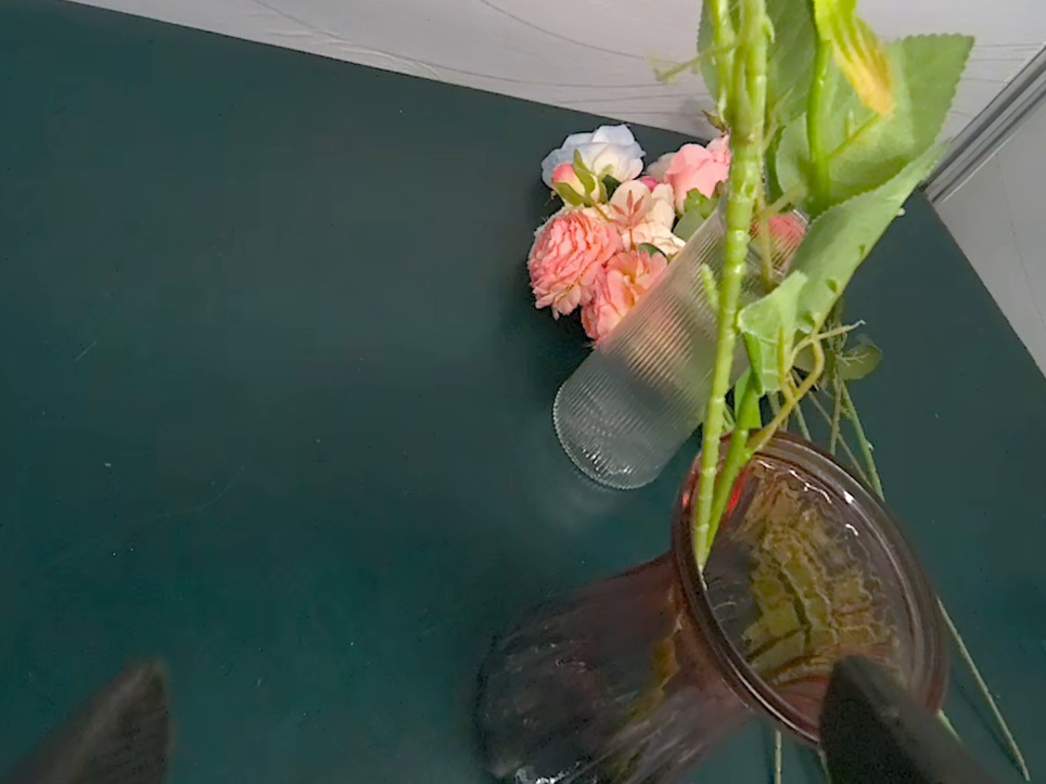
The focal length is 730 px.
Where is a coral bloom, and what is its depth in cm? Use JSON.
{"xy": [573, 245], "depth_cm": 50.8}
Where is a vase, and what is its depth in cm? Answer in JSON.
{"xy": [630, 675], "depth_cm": 27.3}
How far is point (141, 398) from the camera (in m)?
0.41
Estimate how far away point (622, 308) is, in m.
0.48
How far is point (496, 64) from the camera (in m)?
0.70
